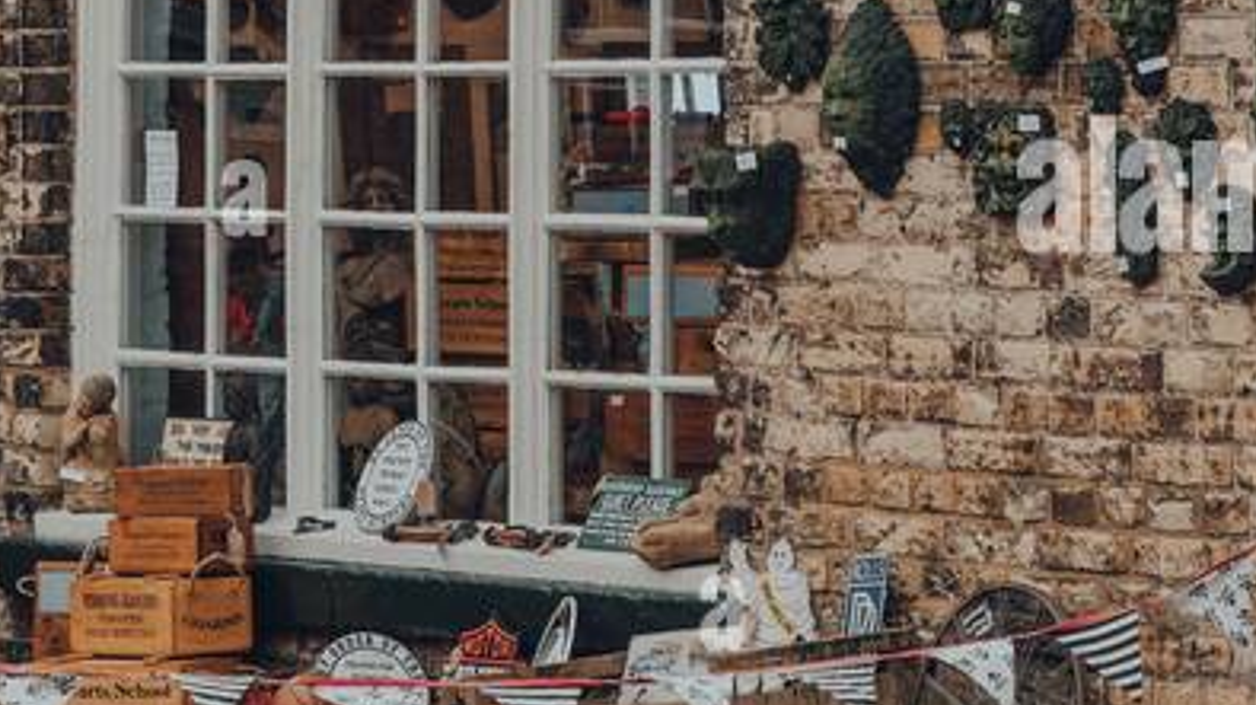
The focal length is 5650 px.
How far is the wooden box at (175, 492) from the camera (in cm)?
1305.5
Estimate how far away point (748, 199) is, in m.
11.578
